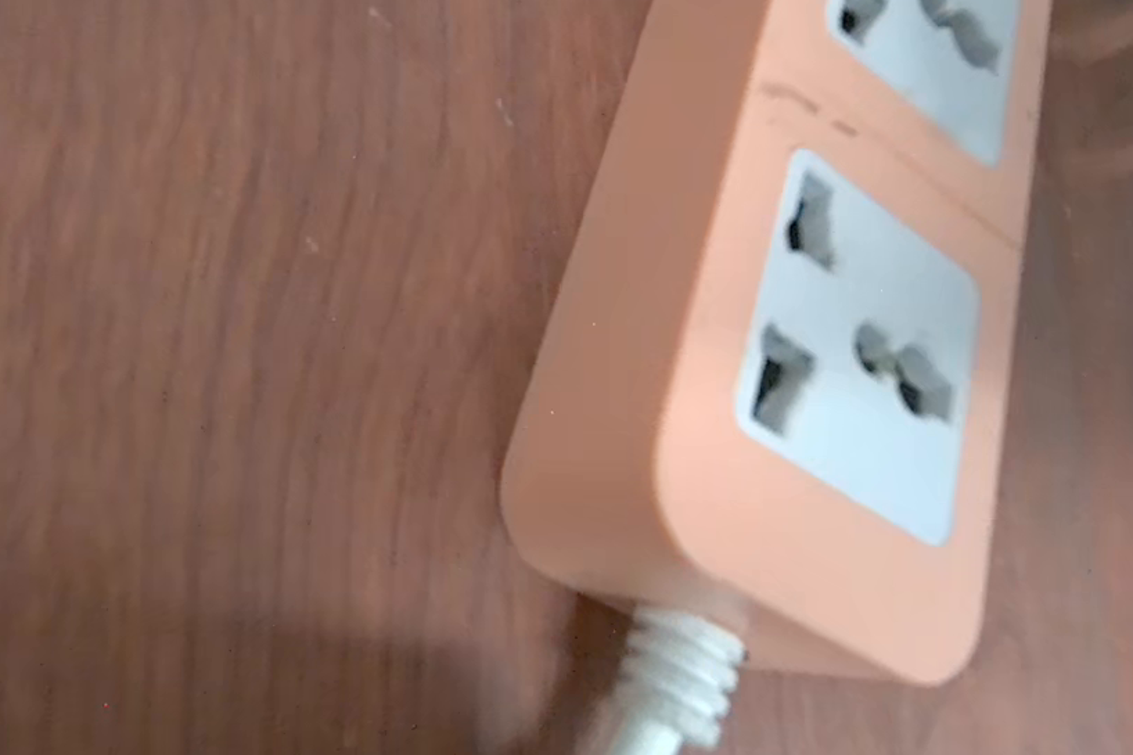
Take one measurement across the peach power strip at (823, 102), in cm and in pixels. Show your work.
Real span ~ 5.5 cm
Opposite edges: (628, 77), (1036, 131)
Span in pixels = sqrt((1036 - 628)**2 + (131 - 77)**2) = 412 px
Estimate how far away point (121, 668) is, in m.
0.086
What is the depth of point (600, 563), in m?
0.098
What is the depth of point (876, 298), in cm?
10.4
